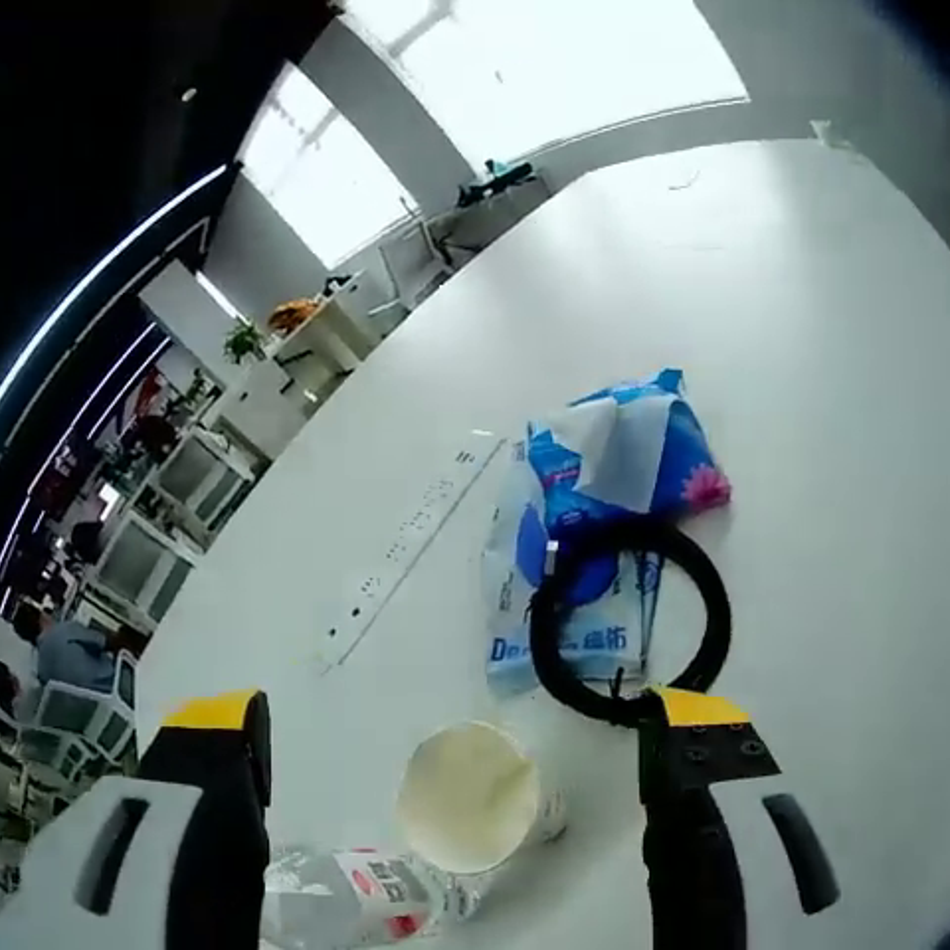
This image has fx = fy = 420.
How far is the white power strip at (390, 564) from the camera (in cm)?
45.4
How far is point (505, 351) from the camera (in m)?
0.580
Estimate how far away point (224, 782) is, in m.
0.058
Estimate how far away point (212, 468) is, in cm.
246.0
